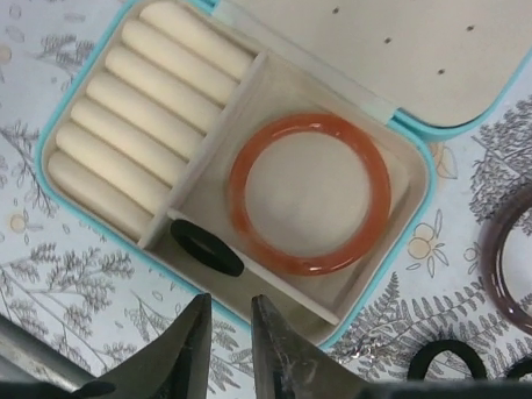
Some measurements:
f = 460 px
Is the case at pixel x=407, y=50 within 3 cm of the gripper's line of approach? No.
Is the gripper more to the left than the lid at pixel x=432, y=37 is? Yes.
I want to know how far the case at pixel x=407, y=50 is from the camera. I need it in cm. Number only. 18.9
